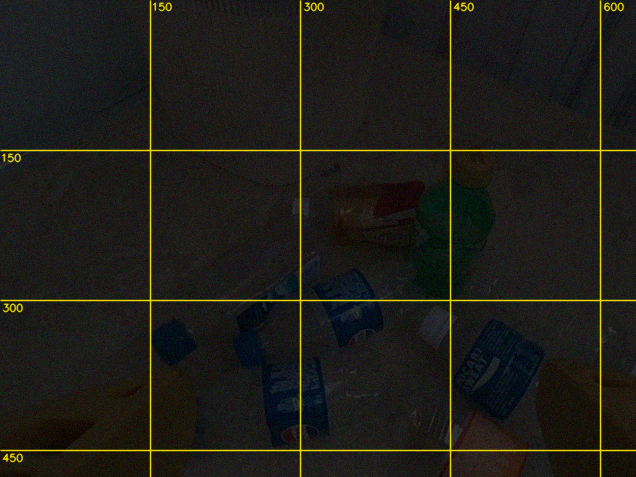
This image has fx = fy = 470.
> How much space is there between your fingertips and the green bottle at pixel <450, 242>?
10.9 in
